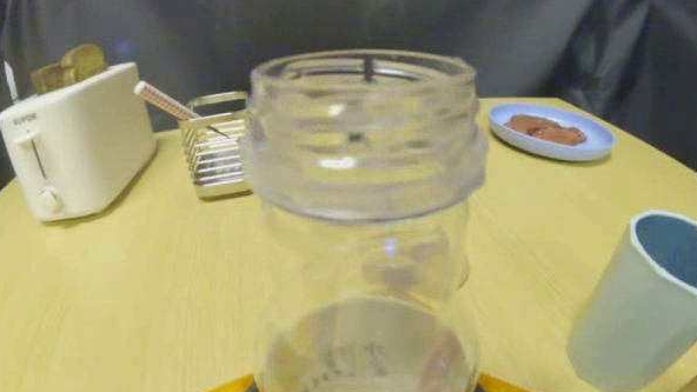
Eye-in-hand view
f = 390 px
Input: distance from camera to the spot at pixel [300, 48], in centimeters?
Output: 71.0
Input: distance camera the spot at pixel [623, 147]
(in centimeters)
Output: 53.7
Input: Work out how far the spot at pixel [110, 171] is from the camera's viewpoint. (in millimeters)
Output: 368
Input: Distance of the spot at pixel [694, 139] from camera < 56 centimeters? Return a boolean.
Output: false
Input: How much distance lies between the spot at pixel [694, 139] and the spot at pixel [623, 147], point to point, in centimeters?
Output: 55.9
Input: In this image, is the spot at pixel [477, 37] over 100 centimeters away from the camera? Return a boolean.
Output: false
